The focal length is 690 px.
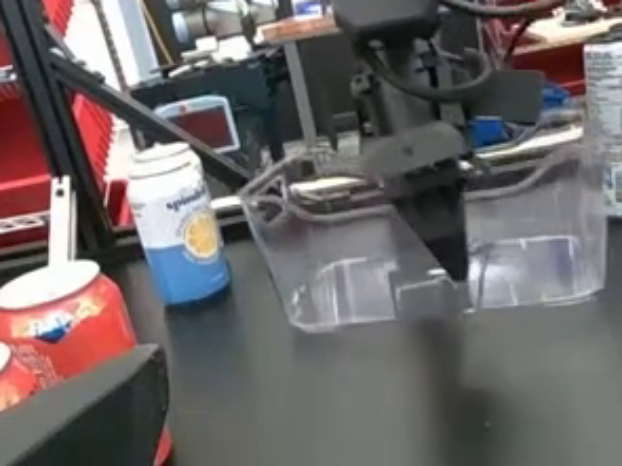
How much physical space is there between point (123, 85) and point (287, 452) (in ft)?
6.492

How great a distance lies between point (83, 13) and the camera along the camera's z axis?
1.977 metres

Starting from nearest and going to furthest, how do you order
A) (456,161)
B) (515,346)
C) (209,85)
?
1. (456,161)
2. (515,346)
3. (209,85)

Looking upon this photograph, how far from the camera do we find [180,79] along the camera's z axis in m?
2.713

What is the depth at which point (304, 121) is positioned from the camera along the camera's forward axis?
2.894 metres

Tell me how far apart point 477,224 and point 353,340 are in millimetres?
122

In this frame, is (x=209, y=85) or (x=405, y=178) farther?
(x=209, y=85)

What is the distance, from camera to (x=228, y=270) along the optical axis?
67.9 centimetres

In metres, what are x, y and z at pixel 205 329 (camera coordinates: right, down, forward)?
(-0.086, 0.081, 0.571)

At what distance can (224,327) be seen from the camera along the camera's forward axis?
56.3 cm

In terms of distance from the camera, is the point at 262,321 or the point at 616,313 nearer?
the point at 616,313

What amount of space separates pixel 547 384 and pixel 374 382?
10.8cm

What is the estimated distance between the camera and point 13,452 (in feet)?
0.229

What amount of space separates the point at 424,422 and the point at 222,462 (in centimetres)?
11.9

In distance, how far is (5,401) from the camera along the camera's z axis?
0.277m

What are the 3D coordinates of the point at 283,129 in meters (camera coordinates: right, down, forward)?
(-0.118, -0.463, 3.098)

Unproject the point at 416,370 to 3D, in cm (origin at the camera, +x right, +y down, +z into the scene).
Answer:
(6.9, 8.9, 43.9)

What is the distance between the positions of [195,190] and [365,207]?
18.3cm

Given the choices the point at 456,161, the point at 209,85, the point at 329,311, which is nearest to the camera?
the point at 456,161

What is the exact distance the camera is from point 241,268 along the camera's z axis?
68.6 cm

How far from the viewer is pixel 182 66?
2776 millimetres

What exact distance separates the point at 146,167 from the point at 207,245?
8.4 centimetres

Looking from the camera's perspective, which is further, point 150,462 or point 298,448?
point 298,448
